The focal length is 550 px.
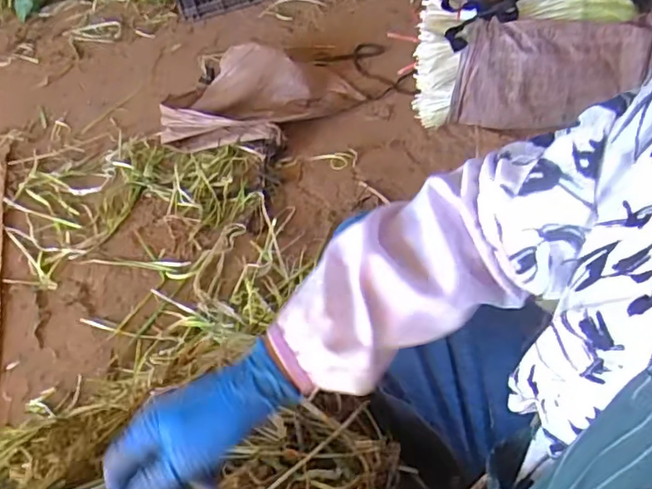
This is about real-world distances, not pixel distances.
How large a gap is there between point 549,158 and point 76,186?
1.110 m

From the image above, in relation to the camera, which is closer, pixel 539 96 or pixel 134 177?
pixel 539 96

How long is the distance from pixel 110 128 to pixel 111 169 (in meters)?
0.148

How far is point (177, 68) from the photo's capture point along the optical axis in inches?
57.08

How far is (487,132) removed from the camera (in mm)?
1153

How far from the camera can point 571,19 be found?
100.7cm

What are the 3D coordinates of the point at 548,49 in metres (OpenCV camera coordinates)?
(0.407, -0.357, 0.997)

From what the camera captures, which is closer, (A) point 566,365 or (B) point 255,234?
(A) point 566,365

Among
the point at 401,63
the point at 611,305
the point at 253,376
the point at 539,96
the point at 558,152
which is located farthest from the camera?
the point at 401,63

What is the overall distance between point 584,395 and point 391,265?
14.0 centimetres

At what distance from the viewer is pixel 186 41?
1.514 meters

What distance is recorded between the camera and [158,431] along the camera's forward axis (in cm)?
36.2

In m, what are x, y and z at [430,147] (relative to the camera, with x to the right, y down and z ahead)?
(0.224, -0.210, 1.175)

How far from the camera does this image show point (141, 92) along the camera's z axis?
4.582 feet

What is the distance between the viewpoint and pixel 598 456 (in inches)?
10.60

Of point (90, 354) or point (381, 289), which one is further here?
point (90, 354)

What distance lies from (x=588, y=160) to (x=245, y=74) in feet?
3.662

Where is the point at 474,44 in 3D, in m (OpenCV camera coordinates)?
(0.286, -0.385, 1.049)

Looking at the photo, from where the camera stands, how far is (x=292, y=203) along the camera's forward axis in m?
1.116

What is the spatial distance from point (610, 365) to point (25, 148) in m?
1.379

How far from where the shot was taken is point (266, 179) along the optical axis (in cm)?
115.1

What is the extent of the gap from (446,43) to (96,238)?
802 mm

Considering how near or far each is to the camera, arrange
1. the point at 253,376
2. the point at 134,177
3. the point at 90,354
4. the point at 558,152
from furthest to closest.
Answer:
the point at 134,177, the point at 90,354, the point at 253,376, the point at 558,152
